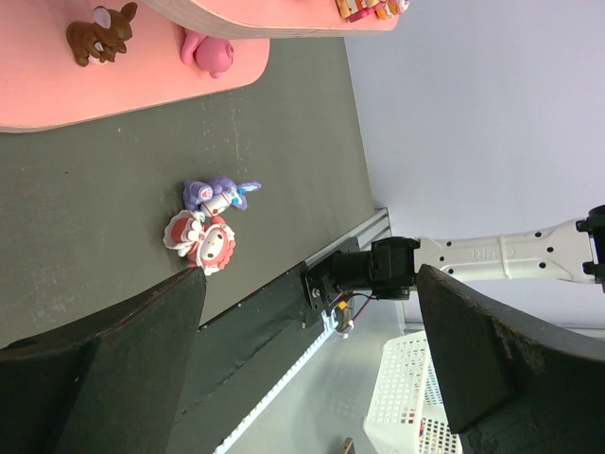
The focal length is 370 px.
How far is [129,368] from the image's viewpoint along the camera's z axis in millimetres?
90

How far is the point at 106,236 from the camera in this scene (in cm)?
28.8

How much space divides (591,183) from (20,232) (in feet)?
2.714

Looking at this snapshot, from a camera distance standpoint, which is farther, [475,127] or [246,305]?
[475,127]

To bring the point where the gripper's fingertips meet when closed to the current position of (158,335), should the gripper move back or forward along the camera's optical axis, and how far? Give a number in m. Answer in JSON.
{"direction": "back", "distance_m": 0.044}

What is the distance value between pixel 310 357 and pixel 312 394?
5.3 cm

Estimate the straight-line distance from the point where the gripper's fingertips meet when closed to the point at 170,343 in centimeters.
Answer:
5.8

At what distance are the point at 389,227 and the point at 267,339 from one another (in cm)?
51.2

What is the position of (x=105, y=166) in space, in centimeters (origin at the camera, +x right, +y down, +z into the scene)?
(-16.1, -4.8, 29.2)

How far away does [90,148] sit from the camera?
283 mm

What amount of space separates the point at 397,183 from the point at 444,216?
0.124 m

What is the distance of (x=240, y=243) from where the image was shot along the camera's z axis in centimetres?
42.3

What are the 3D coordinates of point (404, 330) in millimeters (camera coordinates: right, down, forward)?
(233, 248, 888)

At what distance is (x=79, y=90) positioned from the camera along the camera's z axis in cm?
25.2

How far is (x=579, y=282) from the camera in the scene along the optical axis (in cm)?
38.3

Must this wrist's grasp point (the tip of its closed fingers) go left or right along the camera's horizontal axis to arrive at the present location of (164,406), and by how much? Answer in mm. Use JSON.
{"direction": "left", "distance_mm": 44}

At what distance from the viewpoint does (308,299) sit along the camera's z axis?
526 mm

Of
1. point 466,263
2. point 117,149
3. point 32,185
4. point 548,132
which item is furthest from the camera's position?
point 548,132

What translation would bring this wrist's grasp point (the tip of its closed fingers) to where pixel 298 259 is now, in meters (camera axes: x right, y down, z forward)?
(-0.014, 0.026, 0.375)

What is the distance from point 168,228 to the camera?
334mm

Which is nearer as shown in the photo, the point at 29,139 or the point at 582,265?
the point at 29,139

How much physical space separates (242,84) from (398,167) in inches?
19.42

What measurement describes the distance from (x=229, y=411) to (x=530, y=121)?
697 millimetres

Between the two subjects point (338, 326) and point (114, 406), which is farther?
point (338, 326)

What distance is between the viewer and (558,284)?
747mm

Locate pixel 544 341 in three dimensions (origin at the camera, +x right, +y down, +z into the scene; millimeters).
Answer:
(47, 22, 72)

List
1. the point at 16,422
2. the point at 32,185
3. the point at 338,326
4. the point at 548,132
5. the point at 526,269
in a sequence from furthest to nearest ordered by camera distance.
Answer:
the point at 548,132, the point at 338,326, the point at 526,269, the point at 32,185, the point at 16,422
